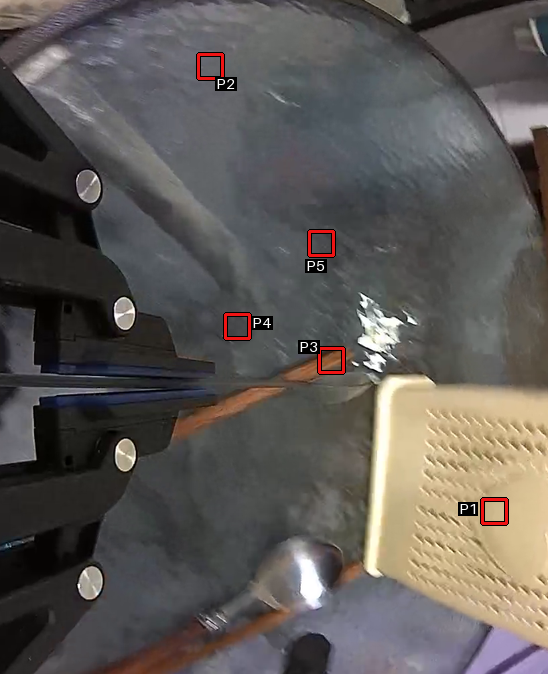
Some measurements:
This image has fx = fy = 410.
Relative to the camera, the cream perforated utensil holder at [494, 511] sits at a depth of 17 centimeters.
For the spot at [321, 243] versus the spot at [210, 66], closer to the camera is the spot at [210, 66].
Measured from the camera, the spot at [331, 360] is 21 centimeters away.
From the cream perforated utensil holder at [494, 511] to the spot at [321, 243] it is 16 centimeters.
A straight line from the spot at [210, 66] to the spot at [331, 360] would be 17 centimeters long.
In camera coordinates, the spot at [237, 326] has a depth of 18 centimeters.
